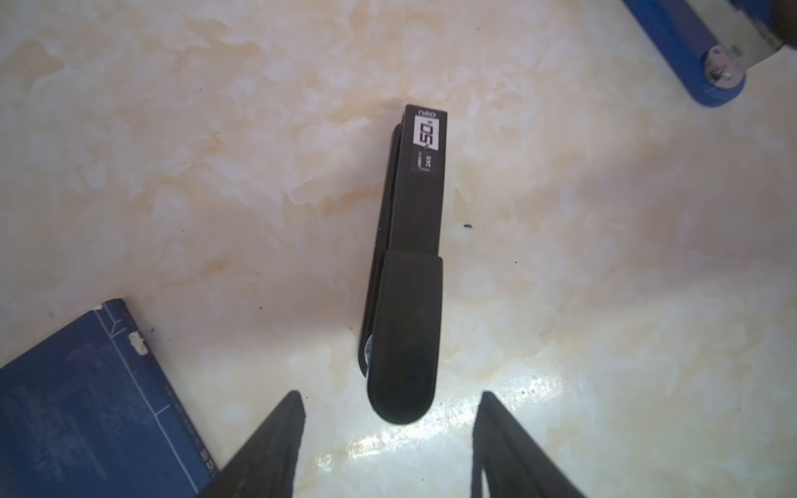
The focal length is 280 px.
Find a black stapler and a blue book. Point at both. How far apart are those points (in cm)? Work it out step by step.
Black stapler: pixel (399, 336), depth ≈ 11.0 cm
Blue book: pixel (98, 433), depth ≈ 15.6 cm
Difference across the image ≈ 17.9 cm
Depth difference = 15.6 − 11.0 = 4.6 cm
Total distance = √(difference across the image² + depth difference²) = √(17.9² + 4.6²) = 18.5 cm
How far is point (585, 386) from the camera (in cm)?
17.9
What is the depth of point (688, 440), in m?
0.180
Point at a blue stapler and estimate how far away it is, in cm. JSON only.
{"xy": [712, 38], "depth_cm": 18.4}
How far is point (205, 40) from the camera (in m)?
0.183
